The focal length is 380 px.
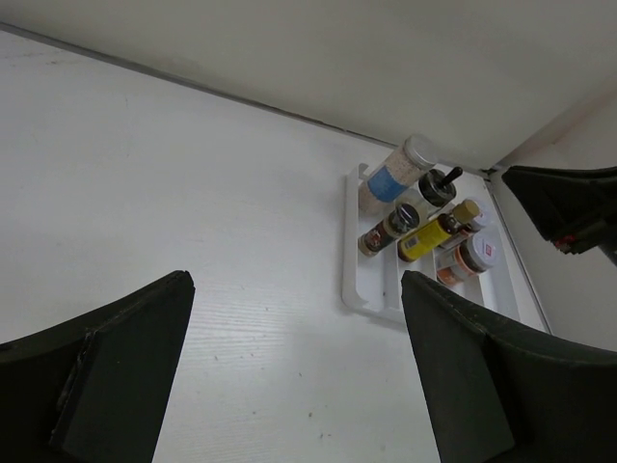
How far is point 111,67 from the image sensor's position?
0.538m

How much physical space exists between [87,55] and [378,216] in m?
0.508

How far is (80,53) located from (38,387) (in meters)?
0.614

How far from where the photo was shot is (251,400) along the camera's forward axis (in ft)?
1.376

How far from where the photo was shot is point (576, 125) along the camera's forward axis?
85.2 cm

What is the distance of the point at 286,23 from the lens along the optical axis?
1.805 ft

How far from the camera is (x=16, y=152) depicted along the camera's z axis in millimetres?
420

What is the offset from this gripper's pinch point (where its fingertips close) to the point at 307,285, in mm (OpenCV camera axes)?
(0, 51, 379)

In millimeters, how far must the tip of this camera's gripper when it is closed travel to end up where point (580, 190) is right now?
326

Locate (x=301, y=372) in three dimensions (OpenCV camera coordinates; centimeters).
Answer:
(-1.2, 16.7, 46.3)

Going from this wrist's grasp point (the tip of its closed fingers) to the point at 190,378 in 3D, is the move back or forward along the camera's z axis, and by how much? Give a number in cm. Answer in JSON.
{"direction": "forward", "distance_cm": 25.0}

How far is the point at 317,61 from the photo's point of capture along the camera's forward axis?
0.613 meters

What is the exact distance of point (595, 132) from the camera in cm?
81.4

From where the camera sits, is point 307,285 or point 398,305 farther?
point 398,305

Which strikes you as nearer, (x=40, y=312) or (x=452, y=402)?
(x=452, y=402)

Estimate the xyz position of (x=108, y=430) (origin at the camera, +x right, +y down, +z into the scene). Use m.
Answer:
(-0.046, 0.044, 0.085)

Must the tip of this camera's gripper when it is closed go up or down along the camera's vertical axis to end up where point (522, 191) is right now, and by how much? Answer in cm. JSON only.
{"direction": "up", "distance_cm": 6.3}

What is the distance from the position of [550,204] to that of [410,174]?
0.749 ft

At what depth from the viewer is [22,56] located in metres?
0.480

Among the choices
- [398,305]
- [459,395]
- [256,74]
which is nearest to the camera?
[459,395]

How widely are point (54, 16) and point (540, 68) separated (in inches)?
31.25

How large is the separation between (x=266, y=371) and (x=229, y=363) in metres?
0.045

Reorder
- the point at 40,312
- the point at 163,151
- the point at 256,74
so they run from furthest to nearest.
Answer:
the point at 256,74 > the point at 163,151 > the point at 40,312

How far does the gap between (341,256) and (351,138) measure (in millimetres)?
274

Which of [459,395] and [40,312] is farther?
[40,312]

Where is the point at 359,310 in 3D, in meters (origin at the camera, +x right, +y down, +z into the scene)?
(0.070, 0.107, 0.551)

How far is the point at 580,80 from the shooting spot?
74.0 cm
